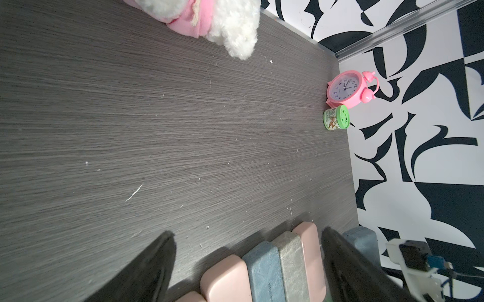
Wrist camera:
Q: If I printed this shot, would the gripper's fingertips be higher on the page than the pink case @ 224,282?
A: Yes
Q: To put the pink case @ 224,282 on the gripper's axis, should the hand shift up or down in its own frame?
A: down
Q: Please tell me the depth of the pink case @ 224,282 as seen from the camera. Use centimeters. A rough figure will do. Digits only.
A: 24
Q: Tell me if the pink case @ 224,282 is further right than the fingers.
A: No
